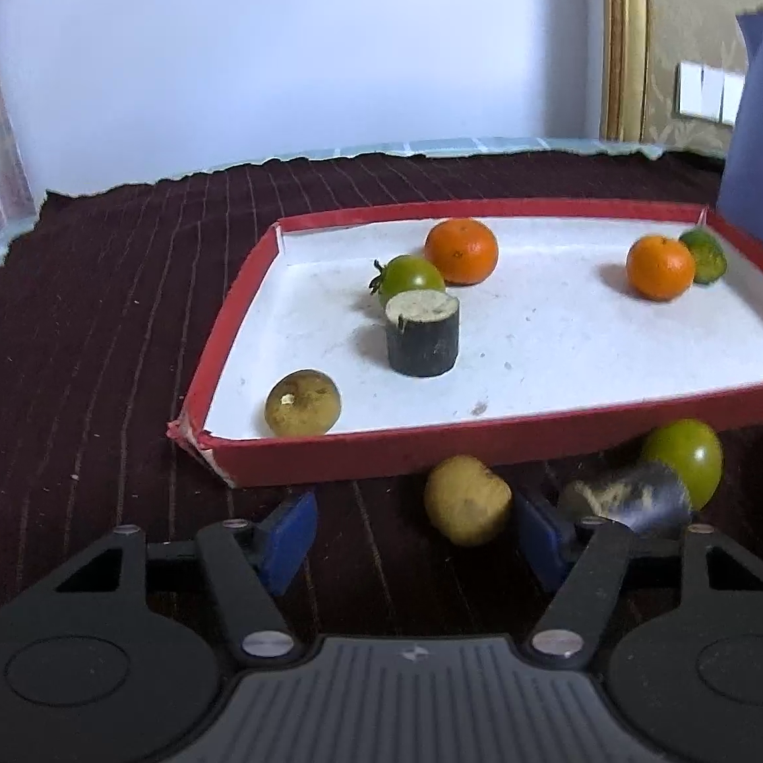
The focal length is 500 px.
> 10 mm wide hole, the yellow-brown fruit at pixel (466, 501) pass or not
no
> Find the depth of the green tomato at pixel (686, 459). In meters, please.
approx. 0.147 m
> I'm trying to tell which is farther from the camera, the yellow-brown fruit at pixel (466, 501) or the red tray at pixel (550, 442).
the red tray
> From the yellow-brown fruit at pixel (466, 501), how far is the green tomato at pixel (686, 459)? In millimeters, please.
approx. 76 mm
